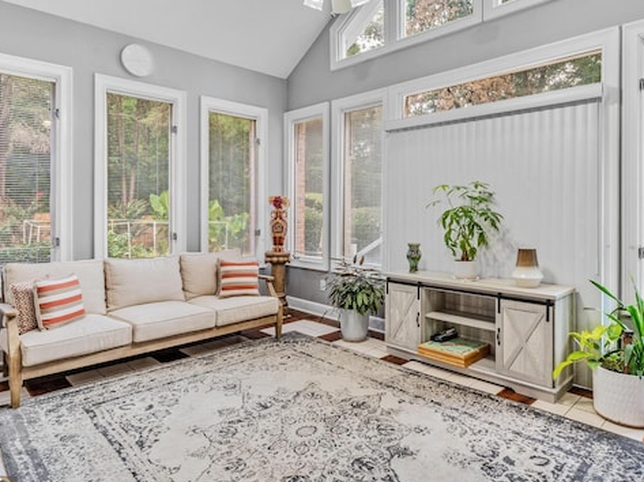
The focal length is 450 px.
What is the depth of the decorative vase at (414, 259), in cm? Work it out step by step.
Opposite edges: (413, 242), (413, 273)
Physical size ≈ 28.2 cm
Apparent size = 273 - 242 = 31 px
Depth = focal length * physical size / apparent size = 450 * 28.2 / 31 = 409.4 cm
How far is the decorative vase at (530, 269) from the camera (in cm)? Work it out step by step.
Opposite edges: (528, 247), (528, 287)
Physical size ≈ 28.9 cm
Apparent size = 287 - 247 = 40 px
Depth = focal length * physical size / apparent size = 450 * 28.9 / 40 = 325.1 cm
